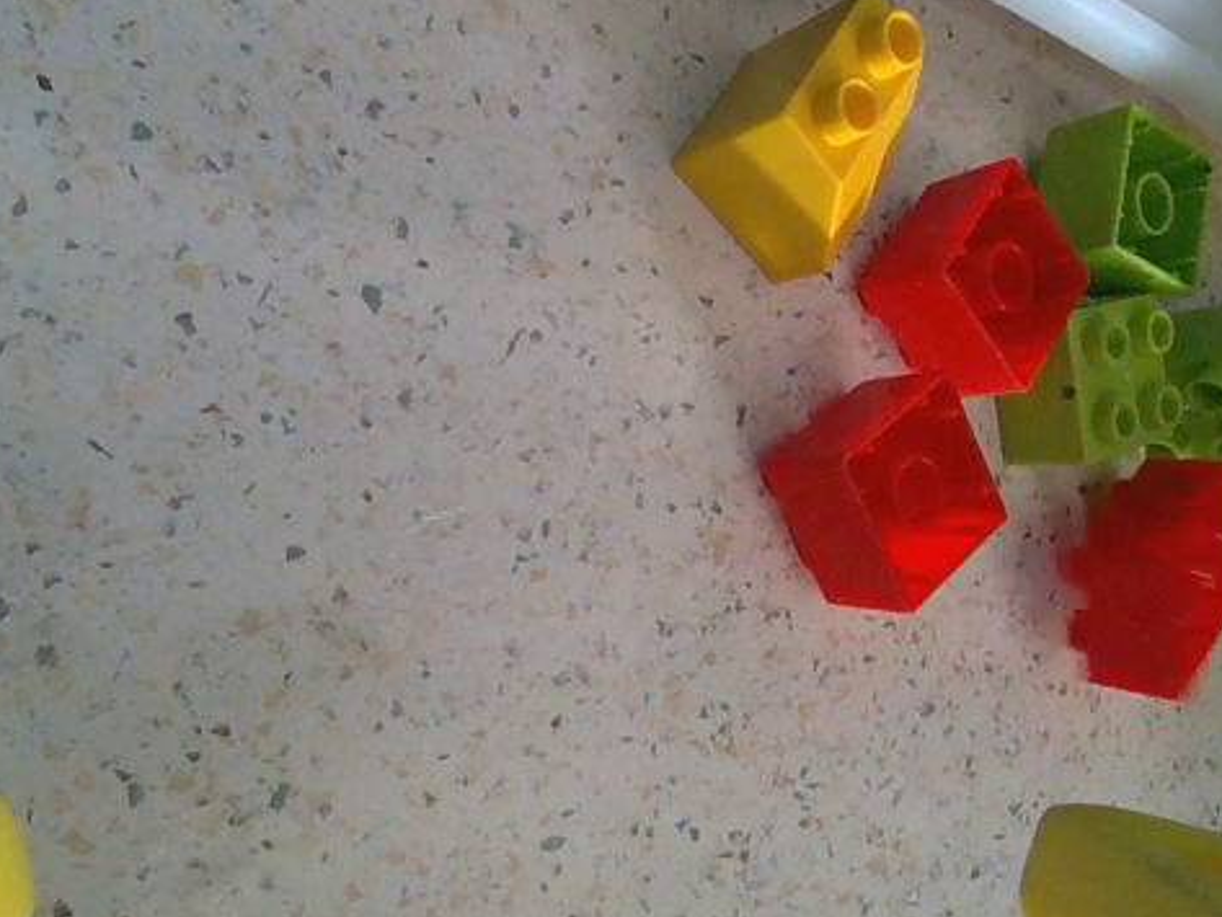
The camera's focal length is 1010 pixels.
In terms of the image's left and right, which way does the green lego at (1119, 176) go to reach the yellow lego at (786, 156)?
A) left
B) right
A) left
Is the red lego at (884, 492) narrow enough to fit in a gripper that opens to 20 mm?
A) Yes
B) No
B) No
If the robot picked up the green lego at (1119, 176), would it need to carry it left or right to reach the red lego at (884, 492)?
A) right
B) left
B) left
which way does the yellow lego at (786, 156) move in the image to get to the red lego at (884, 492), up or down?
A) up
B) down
B) down
